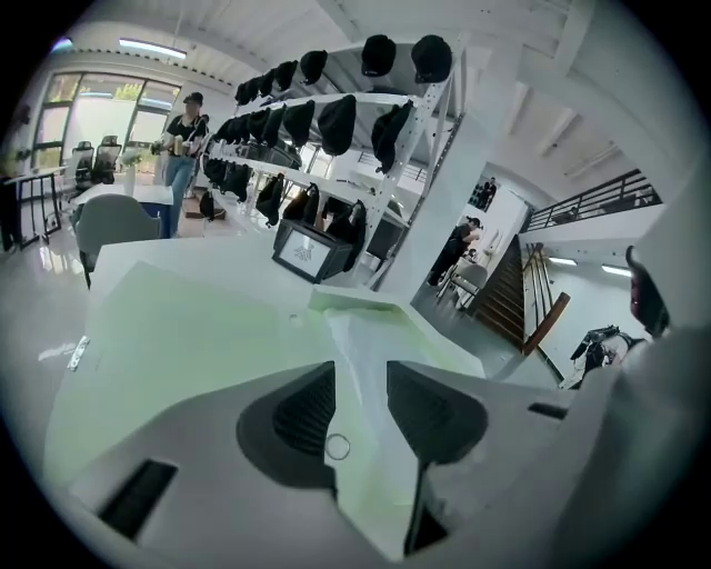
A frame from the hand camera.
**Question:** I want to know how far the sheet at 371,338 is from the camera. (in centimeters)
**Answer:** 27.9 cm

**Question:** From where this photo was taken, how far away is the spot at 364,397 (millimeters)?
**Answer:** 190 mm

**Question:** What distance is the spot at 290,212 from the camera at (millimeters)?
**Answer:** 629 mm

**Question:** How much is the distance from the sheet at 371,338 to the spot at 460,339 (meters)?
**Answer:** 2.004 m

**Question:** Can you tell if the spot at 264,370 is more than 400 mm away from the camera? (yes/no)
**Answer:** no

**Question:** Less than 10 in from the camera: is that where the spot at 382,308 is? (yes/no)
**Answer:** no

